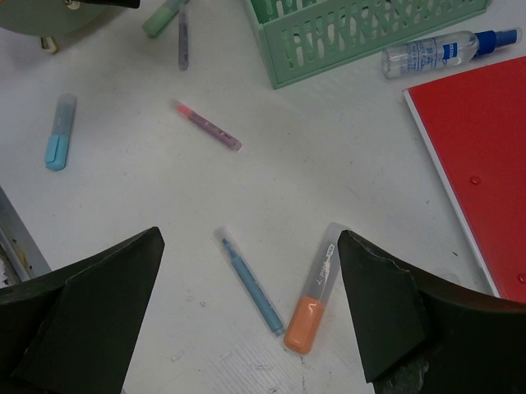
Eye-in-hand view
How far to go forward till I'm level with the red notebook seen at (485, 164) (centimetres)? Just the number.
12.6
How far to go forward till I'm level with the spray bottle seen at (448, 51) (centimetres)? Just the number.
24.4
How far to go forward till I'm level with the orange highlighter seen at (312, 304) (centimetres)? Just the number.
2.5
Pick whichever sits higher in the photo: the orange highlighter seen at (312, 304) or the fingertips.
the fingertips
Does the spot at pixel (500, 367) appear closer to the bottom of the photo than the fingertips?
yes
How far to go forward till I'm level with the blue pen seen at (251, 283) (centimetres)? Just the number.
5.0
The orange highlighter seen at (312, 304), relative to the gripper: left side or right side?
right
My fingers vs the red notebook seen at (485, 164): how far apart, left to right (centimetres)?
right 20.4
